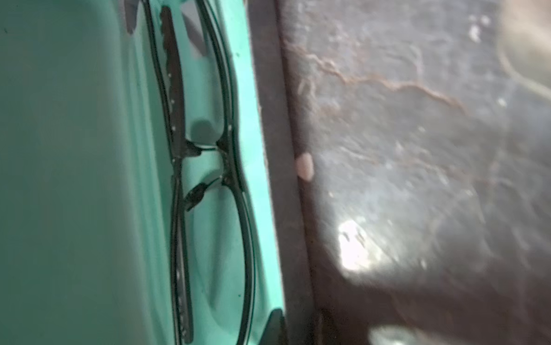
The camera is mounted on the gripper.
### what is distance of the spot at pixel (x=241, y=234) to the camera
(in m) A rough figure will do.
about 0.12 meters

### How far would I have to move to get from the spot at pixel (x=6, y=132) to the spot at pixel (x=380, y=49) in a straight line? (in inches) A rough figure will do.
about 5 inches

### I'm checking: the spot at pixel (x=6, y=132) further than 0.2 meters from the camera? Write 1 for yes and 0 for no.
0

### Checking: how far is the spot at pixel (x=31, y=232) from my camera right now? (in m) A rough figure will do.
about 0.11 meters

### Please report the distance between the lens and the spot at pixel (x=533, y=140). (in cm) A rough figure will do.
about 6 centimeters

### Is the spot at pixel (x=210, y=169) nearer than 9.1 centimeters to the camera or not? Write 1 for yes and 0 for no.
0

